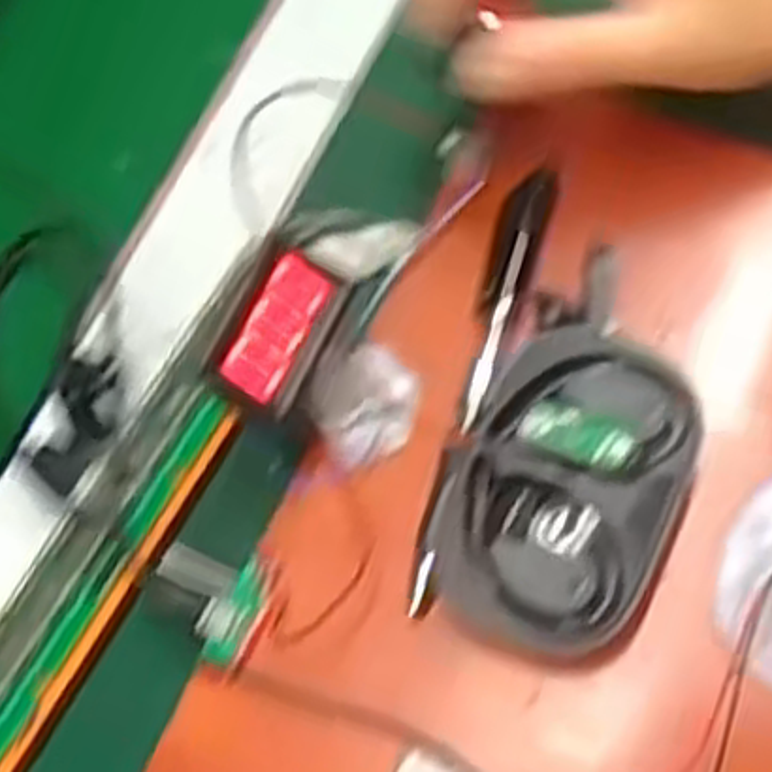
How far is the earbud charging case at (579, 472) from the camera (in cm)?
34.8
